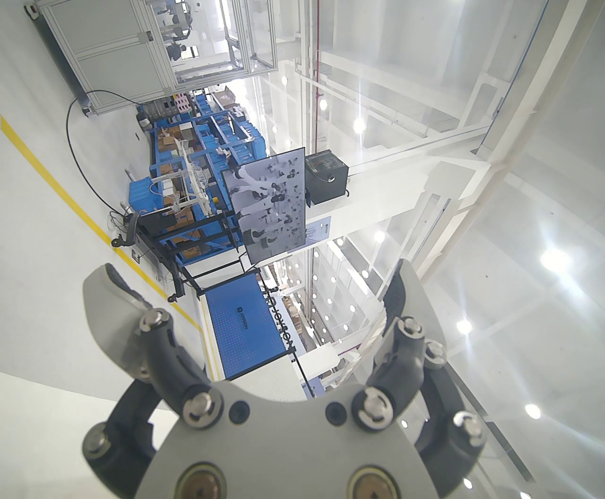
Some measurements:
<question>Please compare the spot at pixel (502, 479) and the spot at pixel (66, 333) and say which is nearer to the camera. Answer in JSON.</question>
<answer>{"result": "spot at pixel (66, 333)"}</answer>
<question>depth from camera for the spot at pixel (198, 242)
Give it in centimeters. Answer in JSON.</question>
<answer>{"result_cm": 263}</answer>
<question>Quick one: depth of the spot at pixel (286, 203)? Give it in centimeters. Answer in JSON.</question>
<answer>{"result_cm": 239}</answer>
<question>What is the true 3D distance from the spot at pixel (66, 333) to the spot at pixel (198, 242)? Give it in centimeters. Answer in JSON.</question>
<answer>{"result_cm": 167}</answer>
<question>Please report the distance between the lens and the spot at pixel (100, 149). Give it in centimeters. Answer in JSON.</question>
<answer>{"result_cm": 218}</answer>
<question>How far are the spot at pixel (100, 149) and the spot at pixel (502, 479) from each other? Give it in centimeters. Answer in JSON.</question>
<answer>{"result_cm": 807}</answer>
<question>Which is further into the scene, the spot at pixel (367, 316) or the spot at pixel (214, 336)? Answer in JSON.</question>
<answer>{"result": "spot at pixel (367, 316)"}</answer>
